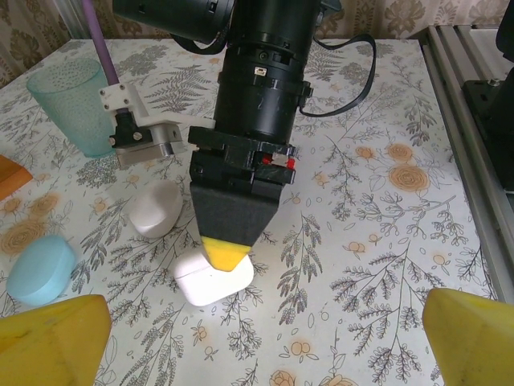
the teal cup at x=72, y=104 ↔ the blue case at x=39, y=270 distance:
16.9 centimeters
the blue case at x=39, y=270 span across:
4.6 centimeters
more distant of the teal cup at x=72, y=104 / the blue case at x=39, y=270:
the teal cup
